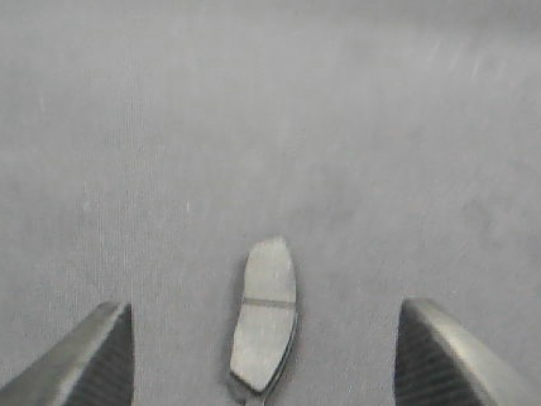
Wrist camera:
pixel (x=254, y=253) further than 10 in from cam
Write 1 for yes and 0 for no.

1

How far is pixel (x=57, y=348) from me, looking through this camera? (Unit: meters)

0.096 m.

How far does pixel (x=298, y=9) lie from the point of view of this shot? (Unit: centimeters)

Somewhere near 56.5 cm.

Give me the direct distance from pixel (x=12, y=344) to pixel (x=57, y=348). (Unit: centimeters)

Around 29.8 cm.

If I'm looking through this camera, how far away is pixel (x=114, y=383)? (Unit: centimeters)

It's roughly 10.4 cm from the lens.

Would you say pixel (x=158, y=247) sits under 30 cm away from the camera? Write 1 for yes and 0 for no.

0

